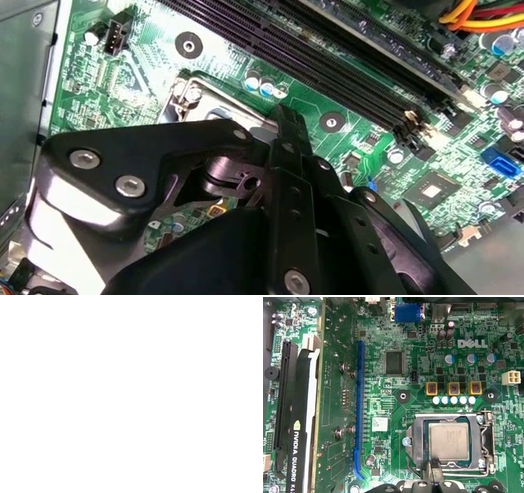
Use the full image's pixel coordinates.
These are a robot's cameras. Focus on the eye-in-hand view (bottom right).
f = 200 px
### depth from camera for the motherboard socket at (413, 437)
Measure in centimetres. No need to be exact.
16 cm

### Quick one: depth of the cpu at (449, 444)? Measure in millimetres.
159 mm

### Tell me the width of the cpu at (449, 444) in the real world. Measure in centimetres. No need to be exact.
3 cm

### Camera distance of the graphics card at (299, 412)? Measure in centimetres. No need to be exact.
10 cm

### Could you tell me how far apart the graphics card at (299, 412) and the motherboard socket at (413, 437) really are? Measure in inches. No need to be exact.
4 in

